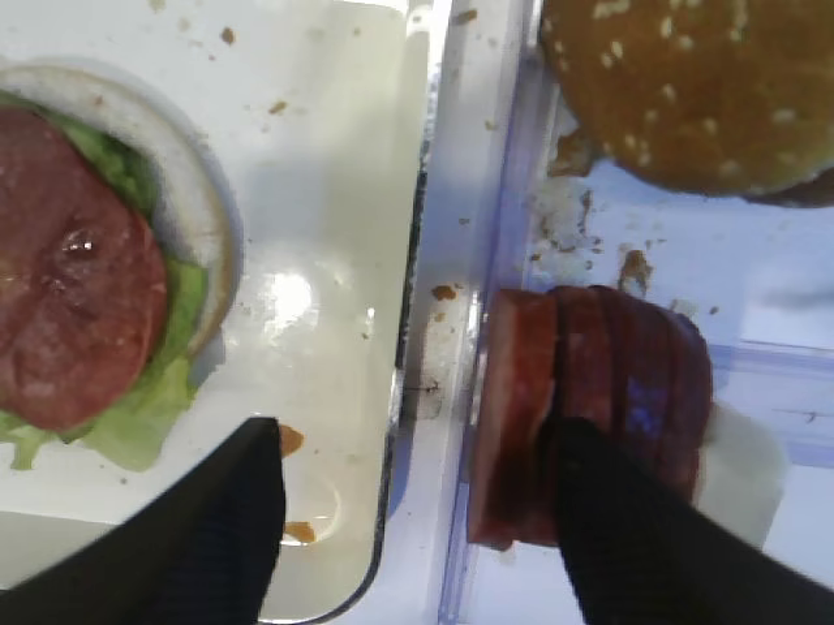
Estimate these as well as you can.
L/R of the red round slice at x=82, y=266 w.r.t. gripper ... left
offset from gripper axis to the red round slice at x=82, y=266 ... 8.2 centimetres left and 2.3 centimetres up
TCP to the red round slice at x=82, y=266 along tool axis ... 5.0 centimetres
